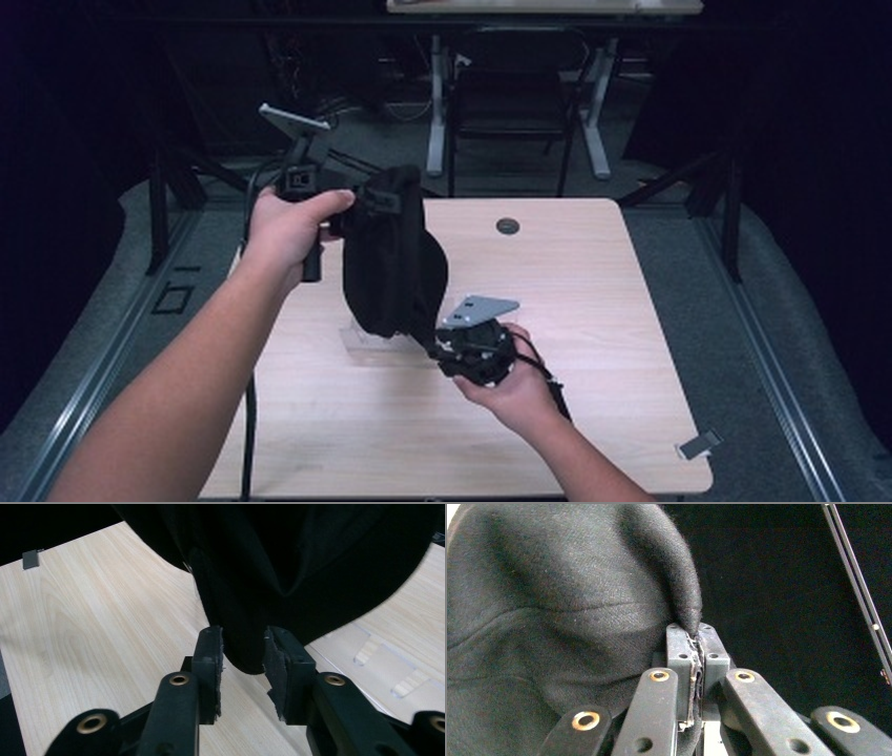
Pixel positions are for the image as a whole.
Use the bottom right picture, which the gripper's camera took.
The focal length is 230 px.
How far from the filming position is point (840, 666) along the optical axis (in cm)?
95.0

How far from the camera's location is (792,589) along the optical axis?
1.020 m

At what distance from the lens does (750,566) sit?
3.700ft

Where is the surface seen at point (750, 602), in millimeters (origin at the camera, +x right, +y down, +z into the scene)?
(416, -140, 1159)

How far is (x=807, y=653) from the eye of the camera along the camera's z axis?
1023 mm

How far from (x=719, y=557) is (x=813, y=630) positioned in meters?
0.584

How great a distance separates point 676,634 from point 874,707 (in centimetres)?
118.5

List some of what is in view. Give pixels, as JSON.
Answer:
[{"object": "cloth", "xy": [551, 609]}]

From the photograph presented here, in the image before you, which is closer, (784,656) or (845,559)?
(845,559)

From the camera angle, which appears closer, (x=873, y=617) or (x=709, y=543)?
(x=873, y=617)

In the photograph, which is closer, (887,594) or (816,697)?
(887,594)

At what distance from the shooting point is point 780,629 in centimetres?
108.4

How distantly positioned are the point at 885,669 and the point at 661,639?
110.5 centimetres

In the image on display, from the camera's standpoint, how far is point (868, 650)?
88.0 cm

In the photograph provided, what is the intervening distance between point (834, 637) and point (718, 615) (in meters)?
0.548

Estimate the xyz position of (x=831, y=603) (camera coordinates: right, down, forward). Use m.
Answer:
(0.675, -0.109, 0.932)

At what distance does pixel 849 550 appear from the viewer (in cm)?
85.3

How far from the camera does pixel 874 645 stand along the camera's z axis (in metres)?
0.861
